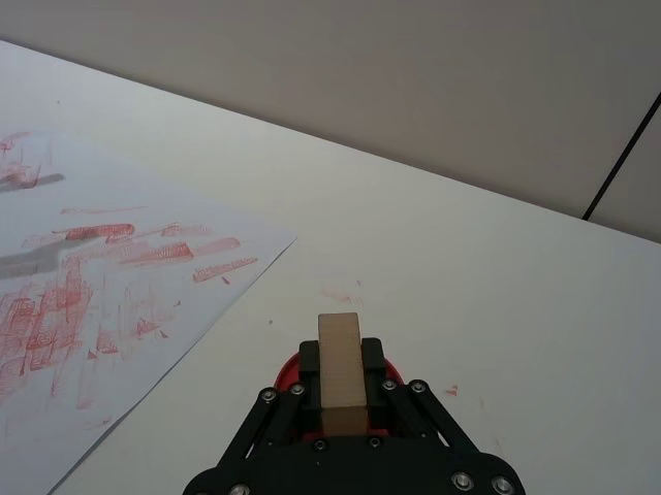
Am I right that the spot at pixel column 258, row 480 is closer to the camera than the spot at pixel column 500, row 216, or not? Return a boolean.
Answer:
true
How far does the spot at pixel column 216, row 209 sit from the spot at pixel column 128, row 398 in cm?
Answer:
approx. 15.3cm
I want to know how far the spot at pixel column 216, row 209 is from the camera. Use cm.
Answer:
approx. 30.7cm
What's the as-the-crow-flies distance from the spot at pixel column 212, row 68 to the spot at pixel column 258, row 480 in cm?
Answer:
approx. 44.0cm
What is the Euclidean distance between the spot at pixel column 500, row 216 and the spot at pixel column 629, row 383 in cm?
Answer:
approx. 15.7cm
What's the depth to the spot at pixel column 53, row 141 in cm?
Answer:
approx. 35.6cm
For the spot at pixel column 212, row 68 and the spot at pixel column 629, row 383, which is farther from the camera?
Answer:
the spot at pixel column 212, row 68
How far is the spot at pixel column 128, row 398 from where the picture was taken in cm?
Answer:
approx. 19.2cm
